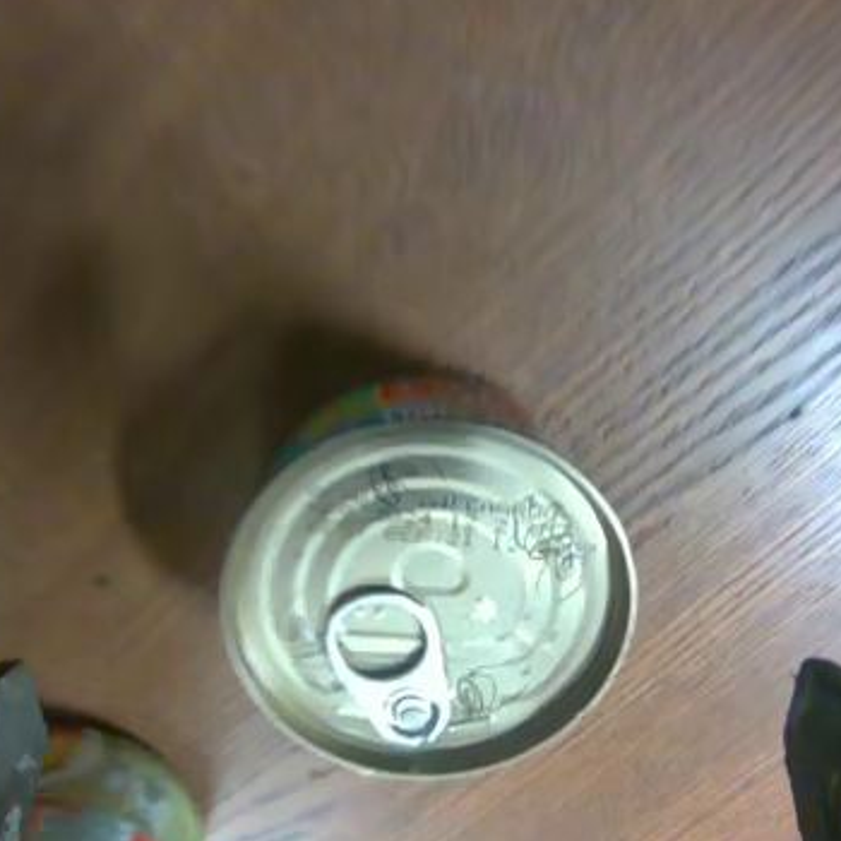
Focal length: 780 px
Prompt: If you faced the camera, which of your ears, left or right, would be farther from the jar?
Response: left

Prompt: Scanning sideways across the image, starting from which edge, right or left, would the jar turn up sooner?
Response: left

